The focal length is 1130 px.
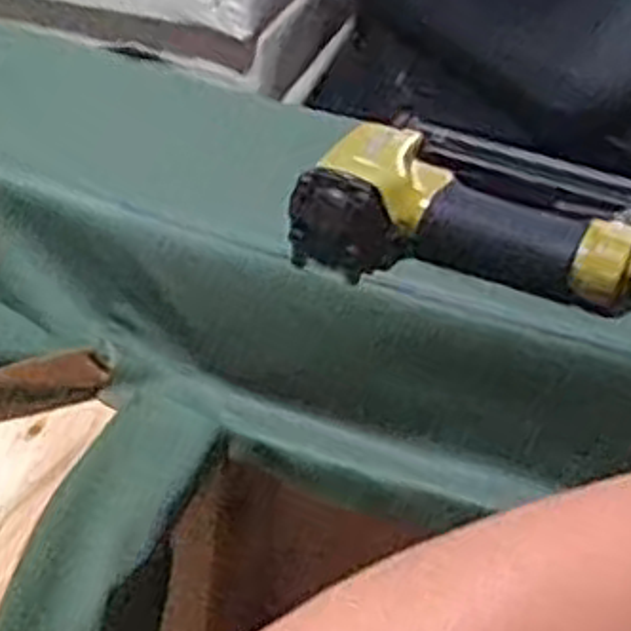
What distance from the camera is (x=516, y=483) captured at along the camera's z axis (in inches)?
23.86

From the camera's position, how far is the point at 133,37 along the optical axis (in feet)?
4.93

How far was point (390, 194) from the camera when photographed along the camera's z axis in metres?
0.60

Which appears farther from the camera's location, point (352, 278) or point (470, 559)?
point (352, 278)

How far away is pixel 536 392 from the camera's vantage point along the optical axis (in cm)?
59.9

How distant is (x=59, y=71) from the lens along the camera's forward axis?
0.72 meters

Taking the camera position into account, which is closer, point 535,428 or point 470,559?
point 470,559

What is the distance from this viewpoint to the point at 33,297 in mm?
652

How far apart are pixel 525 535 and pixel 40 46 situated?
0.52 metres

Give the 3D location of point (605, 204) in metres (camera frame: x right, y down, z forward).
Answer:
(0.155, -0.059, 0.639)

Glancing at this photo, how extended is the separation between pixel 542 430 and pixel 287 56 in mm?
989

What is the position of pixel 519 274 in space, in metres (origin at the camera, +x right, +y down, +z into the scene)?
(0.103, -0.020, 0.599)

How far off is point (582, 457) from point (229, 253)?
216mm

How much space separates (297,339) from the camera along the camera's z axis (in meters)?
0.63

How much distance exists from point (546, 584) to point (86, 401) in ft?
1.22

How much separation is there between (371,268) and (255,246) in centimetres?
6.5

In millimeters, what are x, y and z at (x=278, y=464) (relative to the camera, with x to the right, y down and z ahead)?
(-21, 84, 636)

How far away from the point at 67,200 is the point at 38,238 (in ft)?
0.10

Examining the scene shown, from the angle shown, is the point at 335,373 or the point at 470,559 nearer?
the point at 470,559

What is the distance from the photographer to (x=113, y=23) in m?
1.49

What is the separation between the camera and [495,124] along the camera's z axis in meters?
1.43
